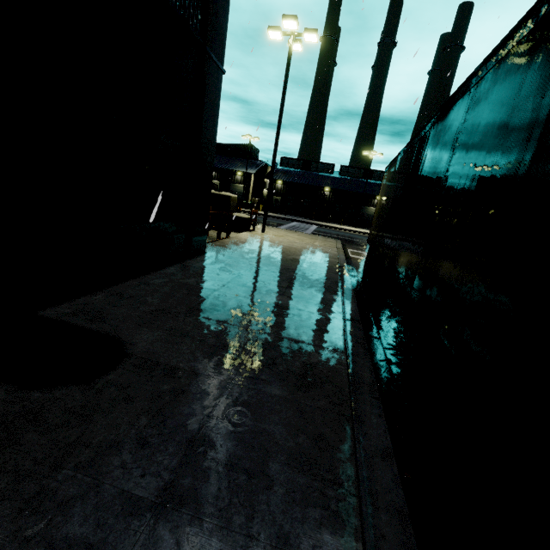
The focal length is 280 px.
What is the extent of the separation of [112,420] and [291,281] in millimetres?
5206

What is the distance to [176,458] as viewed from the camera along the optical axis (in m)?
1.99

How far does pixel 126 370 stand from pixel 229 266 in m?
4.75

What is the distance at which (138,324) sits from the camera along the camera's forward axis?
372 cm

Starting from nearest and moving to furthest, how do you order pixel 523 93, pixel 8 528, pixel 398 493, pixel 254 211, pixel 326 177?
pixel 8 528 < pixel 398 493 < pixel 523 93 < pixel 254 211 < pixel 326 177

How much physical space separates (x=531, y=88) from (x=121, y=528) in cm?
398

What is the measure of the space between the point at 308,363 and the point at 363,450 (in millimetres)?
1281

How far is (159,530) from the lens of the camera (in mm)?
1563

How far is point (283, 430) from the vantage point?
7.83 feet

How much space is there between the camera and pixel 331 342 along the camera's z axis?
4.13 meters

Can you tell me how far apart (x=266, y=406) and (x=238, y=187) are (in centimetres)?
5056

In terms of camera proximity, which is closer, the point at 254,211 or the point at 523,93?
the point at 523,93

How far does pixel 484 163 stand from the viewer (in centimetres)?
254

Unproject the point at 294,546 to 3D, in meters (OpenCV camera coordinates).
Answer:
(0.11, 1.58, 1.60)

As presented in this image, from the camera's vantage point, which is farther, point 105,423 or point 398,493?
point 105,423

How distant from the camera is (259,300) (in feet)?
17.5

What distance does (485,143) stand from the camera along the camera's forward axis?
2596mm

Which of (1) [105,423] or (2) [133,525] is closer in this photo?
(2) [133,525]

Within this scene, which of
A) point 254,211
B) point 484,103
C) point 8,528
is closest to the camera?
point 8,528

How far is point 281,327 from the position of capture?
14.2 ft

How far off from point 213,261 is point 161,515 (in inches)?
250

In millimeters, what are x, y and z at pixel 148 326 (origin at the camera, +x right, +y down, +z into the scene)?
(-1704, 699, 3697)

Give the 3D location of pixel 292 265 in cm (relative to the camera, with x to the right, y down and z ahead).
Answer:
(57, -32, 889)
